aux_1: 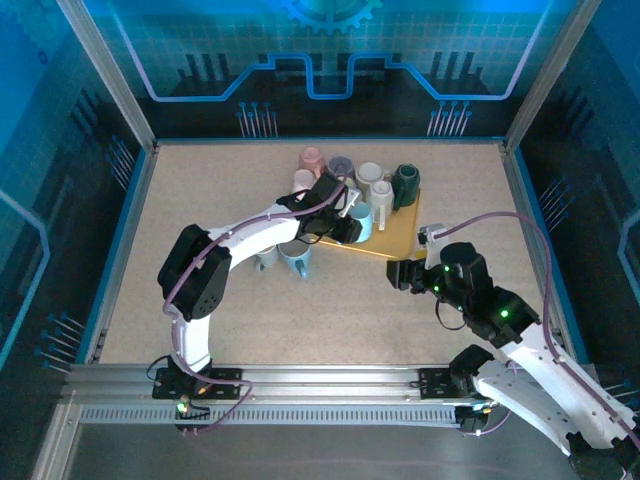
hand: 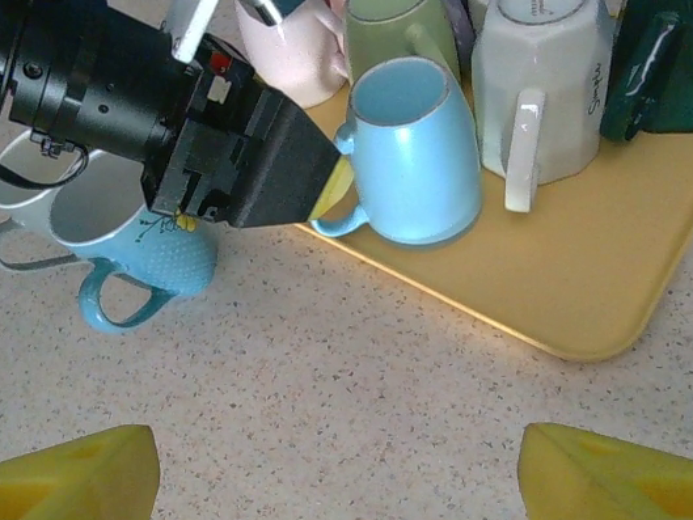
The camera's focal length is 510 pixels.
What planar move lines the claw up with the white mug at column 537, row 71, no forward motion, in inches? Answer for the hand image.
4.5 inches to the right / 1.6 inches up
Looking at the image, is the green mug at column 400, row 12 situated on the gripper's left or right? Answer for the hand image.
right
